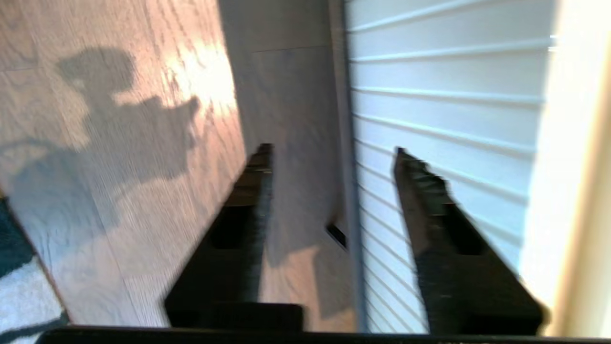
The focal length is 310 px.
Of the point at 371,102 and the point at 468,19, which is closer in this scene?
the point at 468,19

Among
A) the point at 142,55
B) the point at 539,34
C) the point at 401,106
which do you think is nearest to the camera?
the point at 539,34

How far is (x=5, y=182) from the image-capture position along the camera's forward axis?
1.254 feet

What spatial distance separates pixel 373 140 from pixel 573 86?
200 millimetres

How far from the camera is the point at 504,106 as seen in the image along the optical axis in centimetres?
19.8

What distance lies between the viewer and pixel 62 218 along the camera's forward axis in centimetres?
41.8

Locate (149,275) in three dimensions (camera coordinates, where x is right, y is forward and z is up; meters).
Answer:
(-0.253, 0.487, -0.164)

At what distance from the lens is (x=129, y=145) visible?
0.42m

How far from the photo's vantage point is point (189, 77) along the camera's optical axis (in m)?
0.43

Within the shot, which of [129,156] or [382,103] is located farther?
[129,156]

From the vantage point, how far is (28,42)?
0.36m

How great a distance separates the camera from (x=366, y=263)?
1.410 ft

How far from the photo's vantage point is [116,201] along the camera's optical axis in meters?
0.44

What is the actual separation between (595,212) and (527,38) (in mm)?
104

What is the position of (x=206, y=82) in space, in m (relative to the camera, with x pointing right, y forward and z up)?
(-0.144, 0.437, 0.128)

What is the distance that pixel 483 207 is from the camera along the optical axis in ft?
0.76

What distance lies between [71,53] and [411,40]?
1.304ft

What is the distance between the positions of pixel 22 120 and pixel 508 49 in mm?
510

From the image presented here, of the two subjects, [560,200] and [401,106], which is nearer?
[560,200]

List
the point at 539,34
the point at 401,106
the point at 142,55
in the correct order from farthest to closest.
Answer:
1. the point at 142,55
2. the point at 401,106
3. the point at 539,34

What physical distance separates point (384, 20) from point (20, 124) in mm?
442

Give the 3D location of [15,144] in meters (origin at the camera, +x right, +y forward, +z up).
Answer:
(-0.362, 0.376, 0.035)

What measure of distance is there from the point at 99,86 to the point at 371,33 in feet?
1.13
